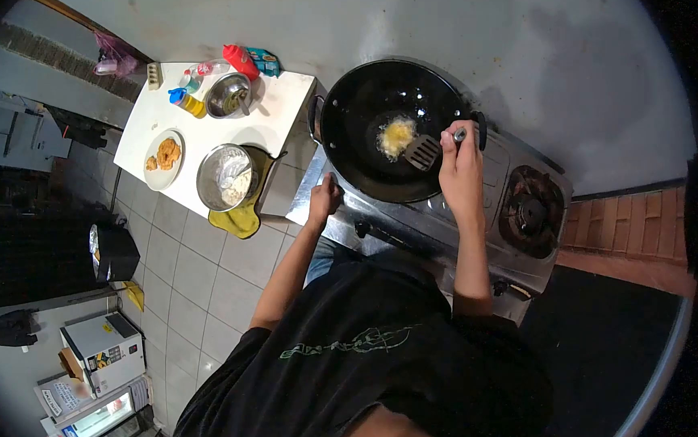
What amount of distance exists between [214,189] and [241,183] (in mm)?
109

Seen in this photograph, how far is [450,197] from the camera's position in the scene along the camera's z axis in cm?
32.1

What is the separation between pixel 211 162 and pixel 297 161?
2.723ft

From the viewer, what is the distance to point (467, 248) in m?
0.34

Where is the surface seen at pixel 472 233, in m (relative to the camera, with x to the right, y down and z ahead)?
(0.180, 0.021, 0.327)

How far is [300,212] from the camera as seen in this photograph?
70.5 centimetres

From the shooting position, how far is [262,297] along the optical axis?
0.41 metres

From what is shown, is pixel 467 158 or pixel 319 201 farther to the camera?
pixel 319 201

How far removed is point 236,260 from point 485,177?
5.104 ft

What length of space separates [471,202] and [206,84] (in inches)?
42.15

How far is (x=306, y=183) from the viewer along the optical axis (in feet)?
2.36

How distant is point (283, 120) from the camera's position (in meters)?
0.76

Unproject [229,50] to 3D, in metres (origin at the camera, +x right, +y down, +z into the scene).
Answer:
(-0.373, -0.549, 0.598)

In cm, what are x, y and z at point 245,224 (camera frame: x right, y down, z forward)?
(-33.7, 1.9, 76.2)

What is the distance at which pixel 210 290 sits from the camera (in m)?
1.60

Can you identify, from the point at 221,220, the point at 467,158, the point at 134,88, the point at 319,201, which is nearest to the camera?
the point at 467,158

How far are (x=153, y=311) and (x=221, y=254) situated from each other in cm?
116.2

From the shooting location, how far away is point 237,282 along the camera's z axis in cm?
157.8

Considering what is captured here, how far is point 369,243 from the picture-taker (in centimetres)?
69.4

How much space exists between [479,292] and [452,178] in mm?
192

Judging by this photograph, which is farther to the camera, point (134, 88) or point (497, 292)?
point (134, 88)

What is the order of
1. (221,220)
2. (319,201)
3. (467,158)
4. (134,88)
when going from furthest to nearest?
1. (134,88)
2. (221,220)
3. (319,201)
4. (467,158)

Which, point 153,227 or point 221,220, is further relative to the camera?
point 153,227
